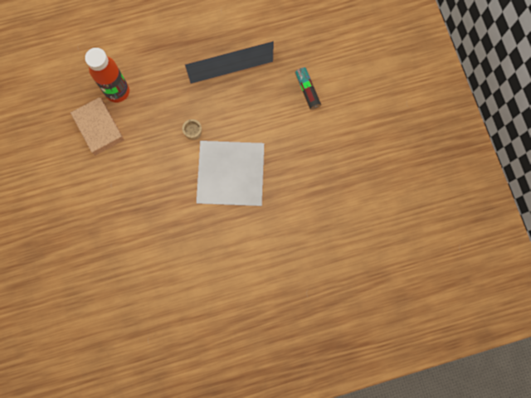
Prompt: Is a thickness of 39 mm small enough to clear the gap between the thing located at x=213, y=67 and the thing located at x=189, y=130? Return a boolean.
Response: True

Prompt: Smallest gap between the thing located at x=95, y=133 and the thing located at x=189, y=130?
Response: 99 mm

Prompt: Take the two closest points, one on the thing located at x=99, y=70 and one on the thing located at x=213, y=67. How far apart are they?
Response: 101 mm

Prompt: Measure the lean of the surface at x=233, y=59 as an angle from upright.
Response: 0°

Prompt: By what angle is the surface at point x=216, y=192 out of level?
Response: 0°

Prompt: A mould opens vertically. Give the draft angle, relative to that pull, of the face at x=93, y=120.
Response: 90°

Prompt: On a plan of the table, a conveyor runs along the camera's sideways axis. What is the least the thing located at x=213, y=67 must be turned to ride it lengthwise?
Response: 16°

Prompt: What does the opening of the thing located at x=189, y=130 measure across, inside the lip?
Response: 25 mm

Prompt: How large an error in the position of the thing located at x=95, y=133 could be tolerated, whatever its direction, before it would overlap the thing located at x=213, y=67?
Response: 143 mm

